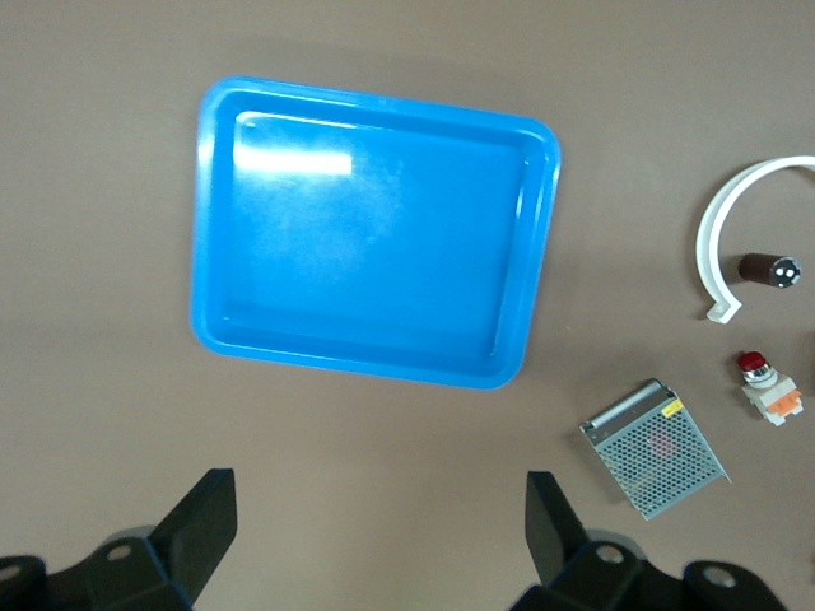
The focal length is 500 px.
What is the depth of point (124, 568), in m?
0.100
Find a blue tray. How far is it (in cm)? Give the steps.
Pixel: (382, 241)
Edges: (195, 211), (543, 259)
Size in pixels = √((543 - 195)² + (259 - 211)²) = 351 px
Real size ≈ 33.5 cm
Distance = focal length · real size / size in pixels = 500 · 33.5 / 351 = 47.7 cm
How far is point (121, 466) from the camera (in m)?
0.551
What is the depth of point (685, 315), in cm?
51.8
